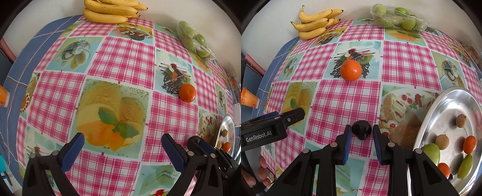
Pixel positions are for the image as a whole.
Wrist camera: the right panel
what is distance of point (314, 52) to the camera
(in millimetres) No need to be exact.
About 221mm.
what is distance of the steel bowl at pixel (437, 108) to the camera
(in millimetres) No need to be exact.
About 98mm.
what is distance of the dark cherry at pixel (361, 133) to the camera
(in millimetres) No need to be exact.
About 115mm.
